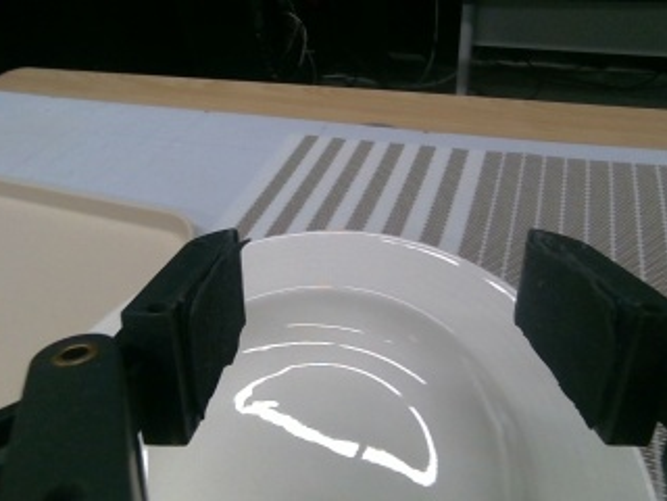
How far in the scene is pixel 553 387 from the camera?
0.149 m

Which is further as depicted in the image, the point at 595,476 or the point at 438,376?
the point at 438,376

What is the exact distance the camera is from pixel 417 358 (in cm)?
18.3

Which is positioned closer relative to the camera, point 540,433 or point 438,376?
point 540,433

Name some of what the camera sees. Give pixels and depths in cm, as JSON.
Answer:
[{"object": "plate", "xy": [342, 418], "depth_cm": 18.0}]

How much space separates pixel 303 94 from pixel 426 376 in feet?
1.077

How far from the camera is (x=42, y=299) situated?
0.845ft

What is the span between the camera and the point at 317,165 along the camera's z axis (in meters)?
0.317

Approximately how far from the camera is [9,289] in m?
0.268

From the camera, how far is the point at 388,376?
0.611 feet

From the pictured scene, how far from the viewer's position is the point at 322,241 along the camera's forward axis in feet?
0.688

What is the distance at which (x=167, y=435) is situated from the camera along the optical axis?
0.075 metres

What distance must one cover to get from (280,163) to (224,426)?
0.646ft

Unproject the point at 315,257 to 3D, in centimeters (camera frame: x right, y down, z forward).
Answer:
(-0.8, 0.3, 20.7)

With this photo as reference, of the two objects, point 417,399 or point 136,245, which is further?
point 136,245

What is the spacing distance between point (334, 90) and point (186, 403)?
0.403 m

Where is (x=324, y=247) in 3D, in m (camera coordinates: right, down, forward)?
(-0.004, -0.001, 0.208)

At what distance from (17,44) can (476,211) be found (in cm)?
118.2
